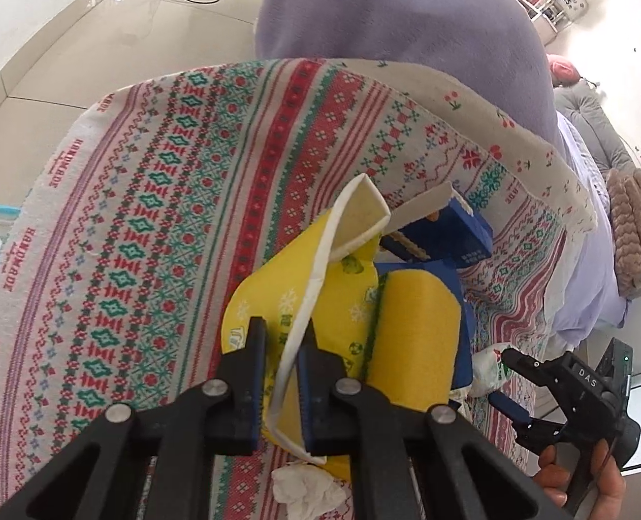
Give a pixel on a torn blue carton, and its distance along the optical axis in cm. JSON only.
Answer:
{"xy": [446, 236], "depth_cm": 18.6}

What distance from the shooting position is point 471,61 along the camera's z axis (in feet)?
0.50

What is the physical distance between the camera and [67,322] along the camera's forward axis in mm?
122

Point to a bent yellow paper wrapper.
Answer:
[328, 306]

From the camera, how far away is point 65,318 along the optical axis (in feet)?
0.40

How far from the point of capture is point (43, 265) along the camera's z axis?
12.1 cm

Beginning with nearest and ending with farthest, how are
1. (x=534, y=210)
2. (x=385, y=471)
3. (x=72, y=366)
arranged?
1. (x=385, y=471)
2. (x=72, y=366)
3. (x=534, y=210)

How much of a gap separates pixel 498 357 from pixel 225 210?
0.28 metres

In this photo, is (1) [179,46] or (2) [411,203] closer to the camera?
(2) [411,203]

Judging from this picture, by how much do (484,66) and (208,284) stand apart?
22.5 centimetres

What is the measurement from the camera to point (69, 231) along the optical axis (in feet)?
0.44

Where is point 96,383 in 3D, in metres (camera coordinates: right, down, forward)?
(-0.113, 0.066, 0.121)

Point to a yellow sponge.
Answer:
(415, 337)

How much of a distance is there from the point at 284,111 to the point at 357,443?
188mm

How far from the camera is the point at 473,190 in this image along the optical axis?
198mm

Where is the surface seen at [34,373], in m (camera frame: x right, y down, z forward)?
(-0.145, 0.062, 0.102)

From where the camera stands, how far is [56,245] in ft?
0.42

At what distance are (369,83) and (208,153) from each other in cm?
11.7

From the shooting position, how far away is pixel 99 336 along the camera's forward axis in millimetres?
130

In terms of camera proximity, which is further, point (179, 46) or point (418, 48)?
point (179, 46)
